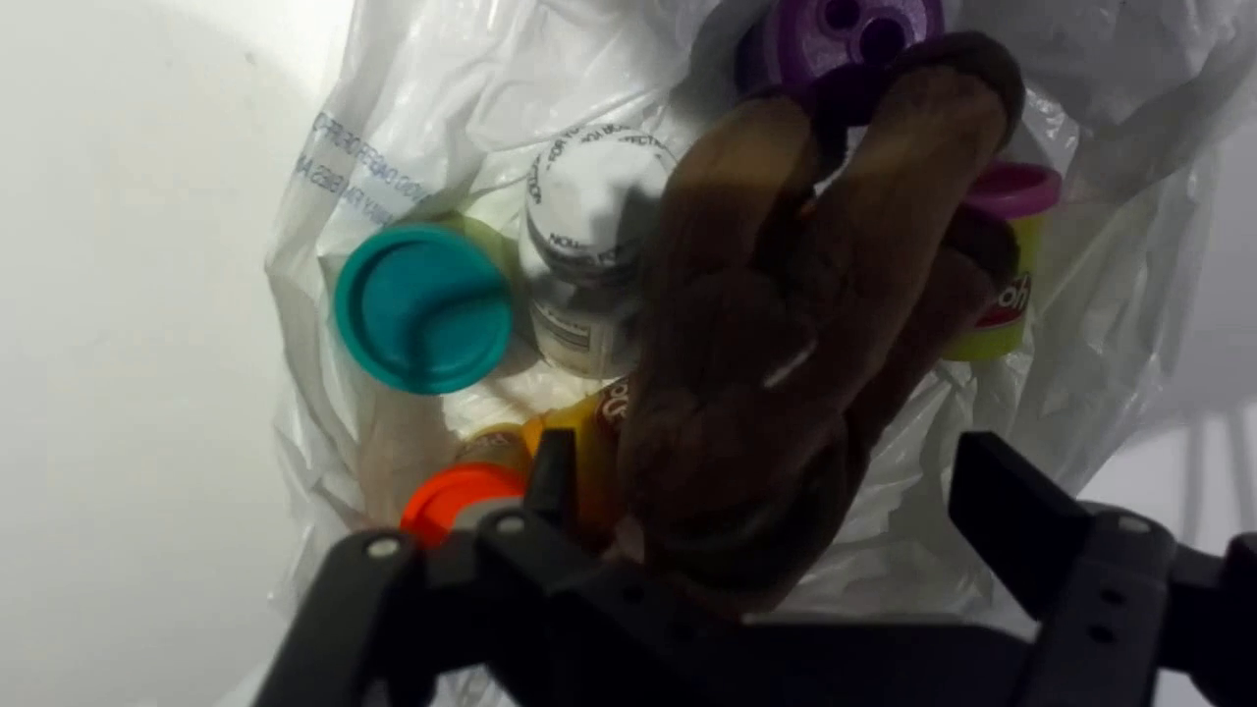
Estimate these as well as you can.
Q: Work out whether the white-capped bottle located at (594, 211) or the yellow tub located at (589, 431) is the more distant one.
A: It would be the yellow tub.
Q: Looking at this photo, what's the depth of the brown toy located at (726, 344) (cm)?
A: It's roughly 15 centimeters from the lens.
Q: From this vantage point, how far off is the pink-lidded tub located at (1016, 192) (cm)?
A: 21 centimeters or so.
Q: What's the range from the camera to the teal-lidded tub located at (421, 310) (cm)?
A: Its depth is about 21 centimeters.
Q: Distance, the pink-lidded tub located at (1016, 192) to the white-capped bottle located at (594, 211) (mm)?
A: Looks like 122 millimeters.
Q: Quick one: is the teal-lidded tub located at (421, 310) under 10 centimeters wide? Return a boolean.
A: true
